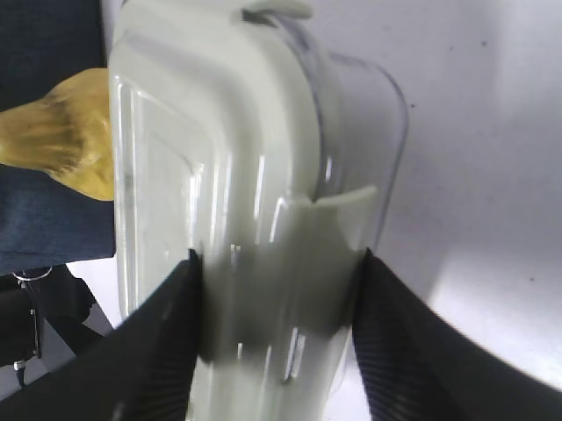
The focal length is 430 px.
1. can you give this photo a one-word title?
closeup
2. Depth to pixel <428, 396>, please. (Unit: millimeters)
65 mm
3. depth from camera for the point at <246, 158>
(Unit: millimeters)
84 mm
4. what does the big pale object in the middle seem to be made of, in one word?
plastic
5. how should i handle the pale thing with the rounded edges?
hold it gently but firmly by its sides so it doesn't slip.
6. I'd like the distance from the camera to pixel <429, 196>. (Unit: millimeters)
131 mm
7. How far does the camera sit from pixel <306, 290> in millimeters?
90 mm
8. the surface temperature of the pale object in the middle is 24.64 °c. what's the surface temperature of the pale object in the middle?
its surface temperature is 24.64 °c.
